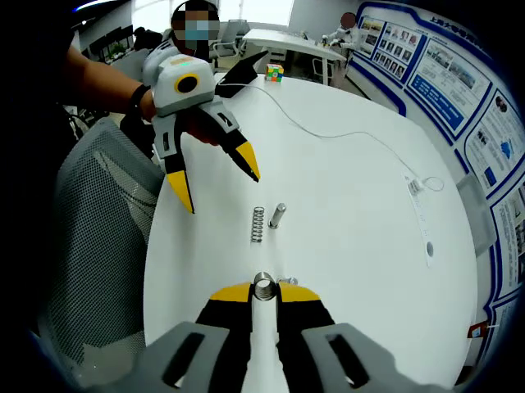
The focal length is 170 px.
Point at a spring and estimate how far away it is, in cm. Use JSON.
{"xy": [257, 219], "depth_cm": 25.8}
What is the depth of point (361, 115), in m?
0.49
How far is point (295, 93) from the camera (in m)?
0.48
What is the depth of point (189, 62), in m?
0.12
